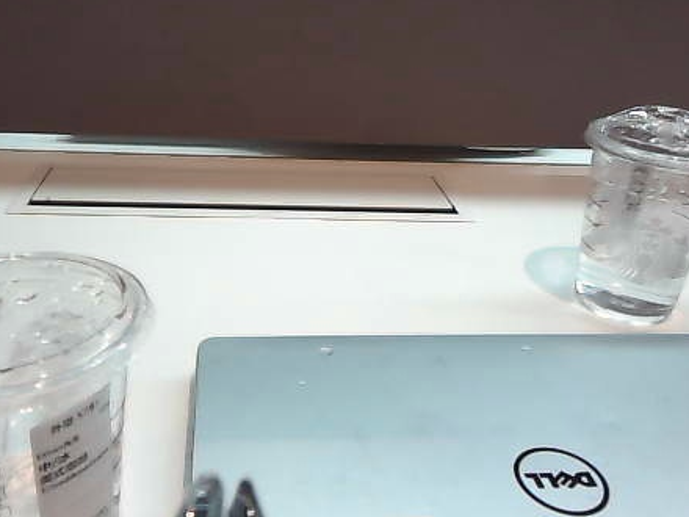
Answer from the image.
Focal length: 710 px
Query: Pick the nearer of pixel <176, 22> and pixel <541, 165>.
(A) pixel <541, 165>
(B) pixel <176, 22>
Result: B
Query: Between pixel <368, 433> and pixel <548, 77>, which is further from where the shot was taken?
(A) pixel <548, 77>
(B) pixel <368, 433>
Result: A
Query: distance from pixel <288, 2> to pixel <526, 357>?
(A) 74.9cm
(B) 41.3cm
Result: B
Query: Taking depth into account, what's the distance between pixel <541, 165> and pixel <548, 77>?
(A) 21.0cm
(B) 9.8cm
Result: B
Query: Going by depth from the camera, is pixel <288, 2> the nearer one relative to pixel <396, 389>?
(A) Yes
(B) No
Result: B
